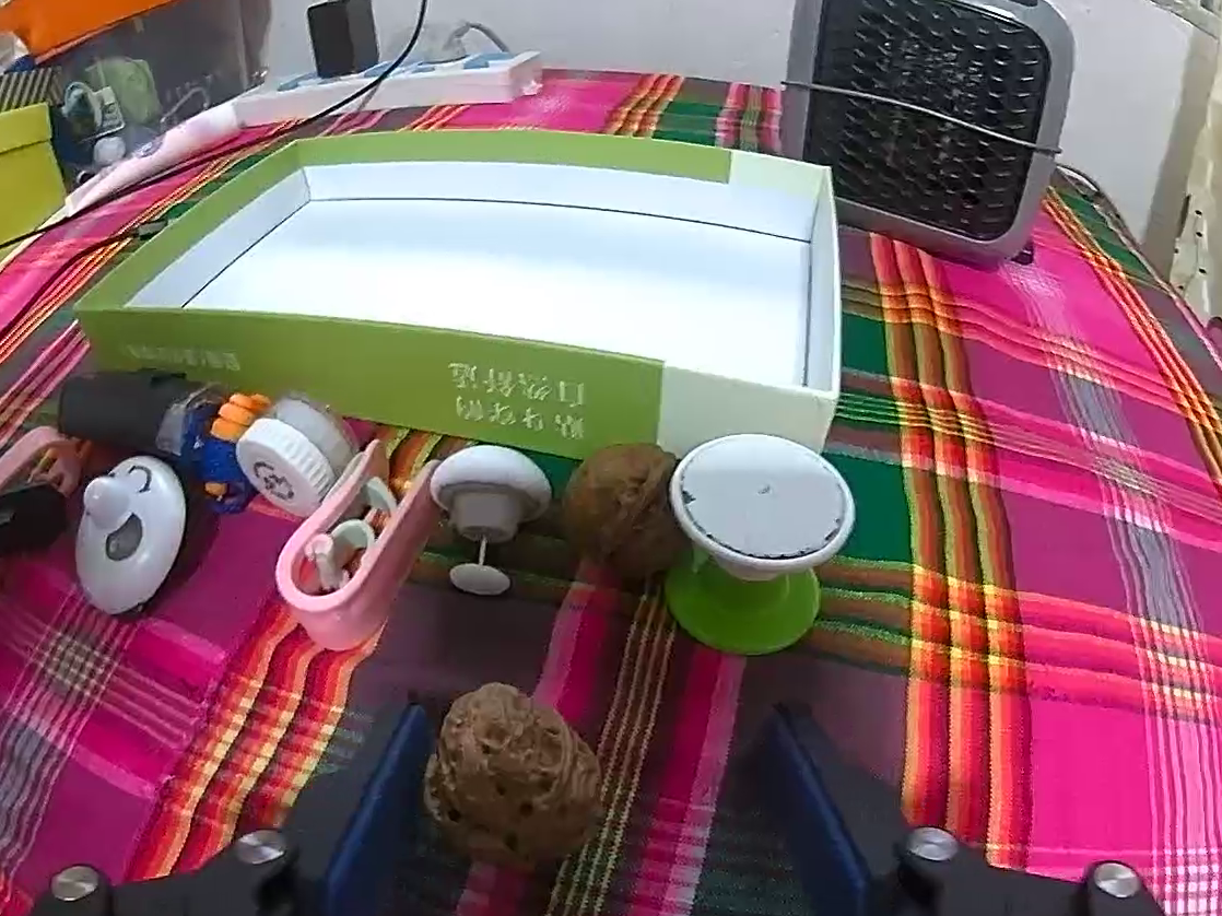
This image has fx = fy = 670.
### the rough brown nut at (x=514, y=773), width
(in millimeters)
27mm.

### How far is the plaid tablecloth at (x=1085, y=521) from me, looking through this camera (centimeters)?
15.3cm.

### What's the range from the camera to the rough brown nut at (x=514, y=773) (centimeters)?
9.3cm.

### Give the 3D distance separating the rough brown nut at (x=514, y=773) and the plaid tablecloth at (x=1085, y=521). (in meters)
0.168m.

